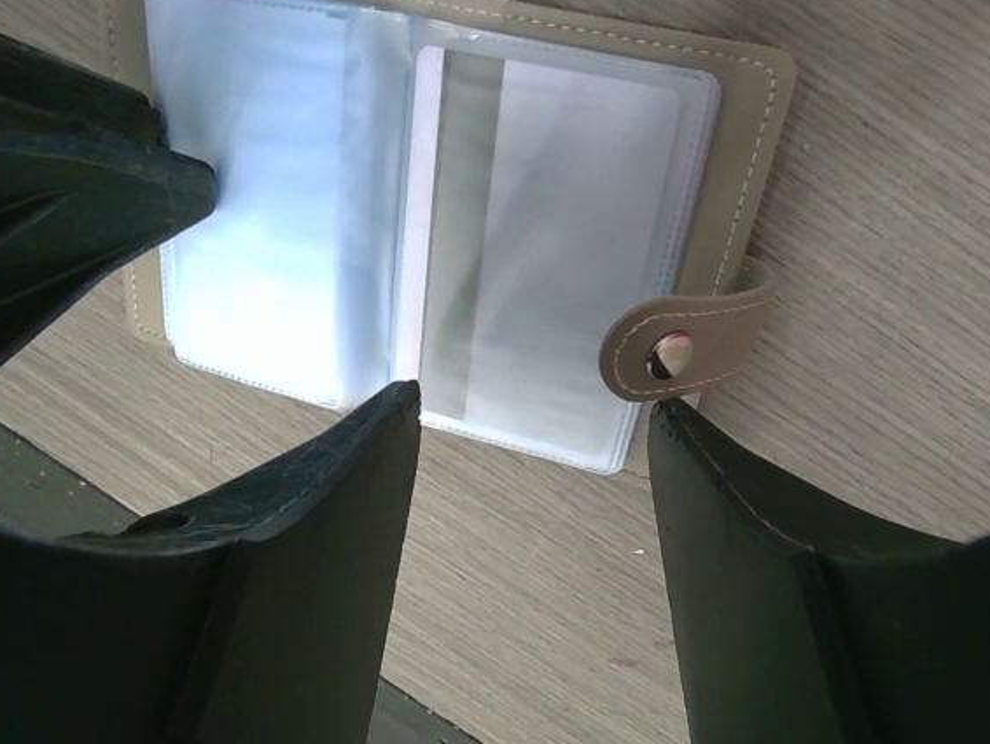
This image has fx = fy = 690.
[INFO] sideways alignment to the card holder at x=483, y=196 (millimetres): left by 10
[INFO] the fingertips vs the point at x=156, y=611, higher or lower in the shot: higher
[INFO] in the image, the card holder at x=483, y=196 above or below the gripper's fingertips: above
